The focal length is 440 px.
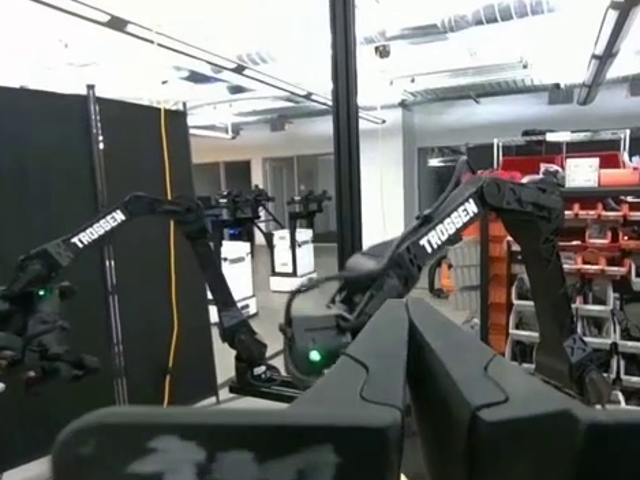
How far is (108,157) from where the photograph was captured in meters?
2.213

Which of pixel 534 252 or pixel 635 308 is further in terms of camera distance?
pixel 635 308

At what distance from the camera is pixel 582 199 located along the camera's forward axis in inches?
75.85

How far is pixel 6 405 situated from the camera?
2041mm

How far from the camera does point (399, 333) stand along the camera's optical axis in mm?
83

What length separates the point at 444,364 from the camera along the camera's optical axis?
7.0 cm

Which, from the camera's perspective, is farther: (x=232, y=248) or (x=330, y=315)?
(x=232, y=248)

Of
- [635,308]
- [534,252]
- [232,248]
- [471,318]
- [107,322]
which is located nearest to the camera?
[534,252]

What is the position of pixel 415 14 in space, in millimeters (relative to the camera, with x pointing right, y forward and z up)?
(817, 3681, 1918)

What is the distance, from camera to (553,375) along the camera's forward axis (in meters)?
0.617

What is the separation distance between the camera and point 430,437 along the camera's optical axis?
0.079 meters

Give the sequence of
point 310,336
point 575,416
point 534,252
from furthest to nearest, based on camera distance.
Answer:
1. point 534,252
2. point 310,336
3. point 575,416

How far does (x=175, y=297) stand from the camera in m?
2.517

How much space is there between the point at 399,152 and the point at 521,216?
14.866ft

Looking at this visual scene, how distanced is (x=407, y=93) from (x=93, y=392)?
163.12 inches

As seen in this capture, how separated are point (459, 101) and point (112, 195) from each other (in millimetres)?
3868

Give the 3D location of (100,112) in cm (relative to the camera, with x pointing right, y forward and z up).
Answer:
(-103.3, 218.3, 60.5)

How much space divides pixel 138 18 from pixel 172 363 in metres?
2.316

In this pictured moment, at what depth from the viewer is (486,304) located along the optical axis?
2500 mm

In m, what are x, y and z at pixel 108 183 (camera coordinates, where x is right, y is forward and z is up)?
(-1.009, 2.216, 0.273)

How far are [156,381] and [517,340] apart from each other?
6.346ft

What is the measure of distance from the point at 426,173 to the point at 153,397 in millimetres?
3582

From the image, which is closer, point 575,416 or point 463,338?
point 575,416
